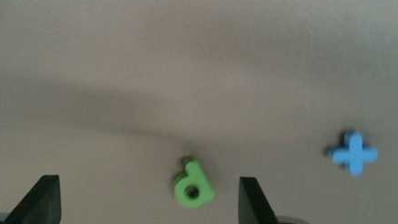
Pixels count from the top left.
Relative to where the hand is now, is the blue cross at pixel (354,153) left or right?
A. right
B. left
A
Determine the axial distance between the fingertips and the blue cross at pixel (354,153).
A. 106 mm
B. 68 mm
B
